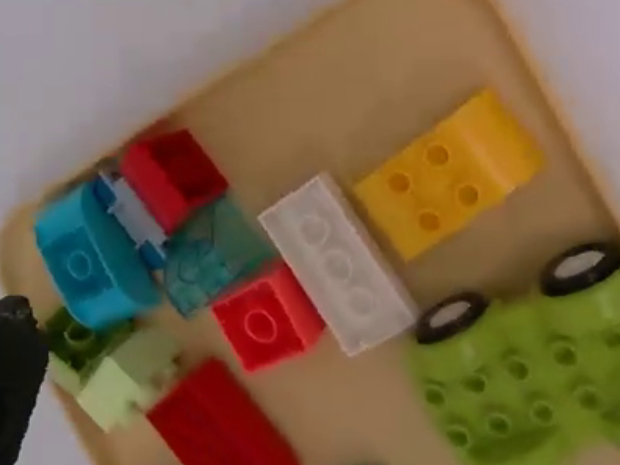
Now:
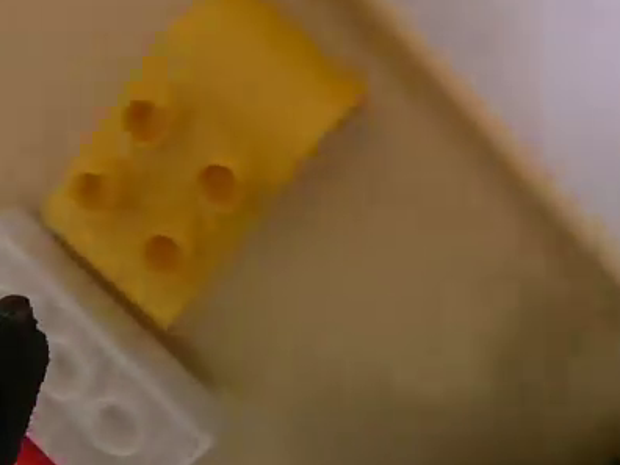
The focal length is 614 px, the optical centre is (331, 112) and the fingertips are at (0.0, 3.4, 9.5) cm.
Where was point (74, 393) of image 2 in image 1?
[340, 281]
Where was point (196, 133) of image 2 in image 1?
[463, 168]
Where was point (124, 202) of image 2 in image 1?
[415, 192]
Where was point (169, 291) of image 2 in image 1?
[424, 240]
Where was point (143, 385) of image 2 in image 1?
[382, 285]
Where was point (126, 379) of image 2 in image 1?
[372, 281]
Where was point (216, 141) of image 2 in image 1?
[473, 174]
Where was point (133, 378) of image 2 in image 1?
[378, 280]
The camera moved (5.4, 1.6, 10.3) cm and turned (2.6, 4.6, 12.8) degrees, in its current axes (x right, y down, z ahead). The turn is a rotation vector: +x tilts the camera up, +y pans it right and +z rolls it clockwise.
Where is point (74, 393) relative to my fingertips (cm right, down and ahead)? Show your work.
Same point in image 1: (340, 281)
Lens distortion: small
With the camera's turn undone = (340, 281) rotated by (-2.6, -4.6, -12.8) degrees = (332, 310)
Disparity in x = 332 − 74 = 258 px
Pixels from centre = 332 − 331 = 1 px
Depth = (focal length × move right − pixels from centre × move ahead) ÷ disparity = (614 × 5.4 − 1 × 10.3) ÷ 258 = (3315.6 − 10.3) ÷ 258 = 3305.3 ÷ 258 = 12.8 cm
Right of the camera = (x − centre x) × depth ÷ focal length = (74 − 331) × 12.8 ÷ 614 = -5.4 cm
Down from the camera = (y − centre y) × depth ÷ focal length = (393 − 112) × 12.8 ÷ 614 = 5.9 cm
From the fingertips = (right, down, depth) − fingertips = (-5.4, 5.9, 12.8) − (0.0, 3.4, 9.5) = (-5.4, 2.5, 3.3) cm
Is that point where the fingertips would close? no
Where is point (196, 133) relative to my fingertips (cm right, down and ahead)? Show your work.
Same point in image 1: (463, 168)
Lens distortion: small
With the camera's turn undone = (463, 168) rotated by (-2.6, -4.6, -12.8) degrees = (425, 170)
Disparity in x = 425 − 196 = 229 px
Pixels from centre = 425 − 331 = 94 px
Depth = (focal length × move right − pixels from centre × move ahead) ÷ disparity = (614 × 5.4 − 94 × 10.3) ÷ 229 = (3315.6 − 968.2) ÷ 229 = 2347.4 ÷ 229 = 10.3 cm
Right of the camera = (x − centre x) × depth ÷ focal length = (196 − 331) × 10.3 ÷ 614 = -2.3 cm
Down from the camera = (y − centre y) × depth ÷ focal length = (133 − 112) × 10.3 ÷ 614 = 0.4 cm
From the fingertips = (right, down, depth) − fingertips = (-2.3, 0.4, 10.3) − (0.0, 3.4, 9.5) = (-2.3, -3.0, 0.8) cm
Is that point where the fingertips would close? no
